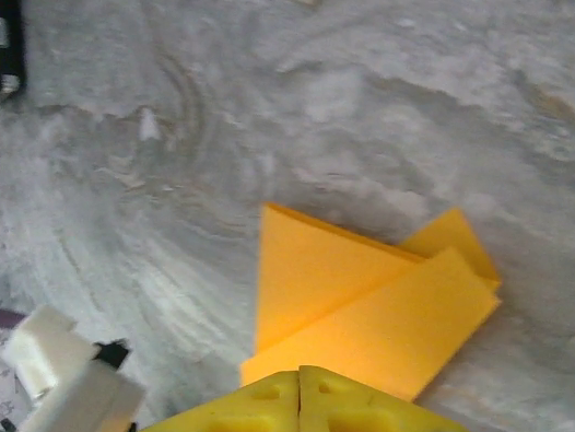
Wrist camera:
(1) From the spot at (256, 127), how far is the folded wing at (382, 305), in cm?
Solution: 8.4 cm
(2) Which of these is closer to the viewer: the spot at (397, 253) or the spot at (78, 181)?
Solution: the spot at (397, 253)
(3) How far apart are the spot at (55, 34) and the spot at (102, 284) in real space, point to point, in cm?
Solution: 20.6 cm
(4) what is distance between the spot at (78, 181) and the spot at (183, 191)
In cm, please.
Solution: 17.1 cm
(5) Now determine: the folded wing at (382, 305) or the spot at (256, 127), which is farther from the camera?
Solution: the spot at (256, 127)
